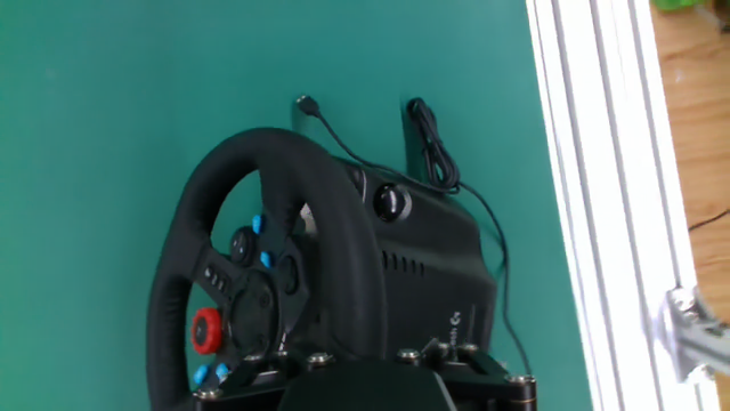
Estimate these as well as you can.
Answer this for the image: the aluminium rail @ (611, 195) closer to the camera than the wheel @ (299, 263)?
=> No.
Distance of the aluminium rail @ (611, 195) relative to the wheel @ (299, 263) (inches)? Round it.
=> ~15 in.
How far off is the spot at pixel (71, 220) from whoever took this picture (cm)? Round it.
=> ~54 cm.
